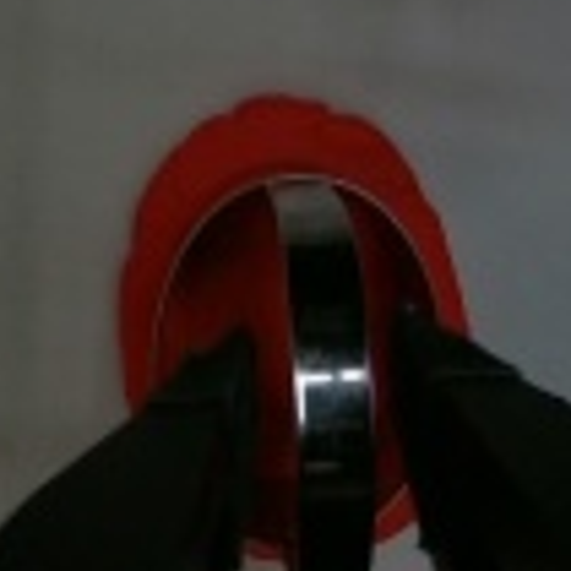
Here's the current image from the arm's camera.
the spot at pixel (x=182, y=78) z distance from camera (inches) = 8.4
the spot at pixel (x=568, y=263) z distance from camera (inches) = 8.9
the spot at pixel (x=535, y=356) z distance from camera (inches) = 9.0
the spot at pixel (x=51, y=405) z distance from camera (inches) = 8.6
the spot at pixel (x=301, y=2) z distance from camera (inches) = 8.5
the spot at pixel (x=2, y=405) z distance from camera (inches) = 8.6
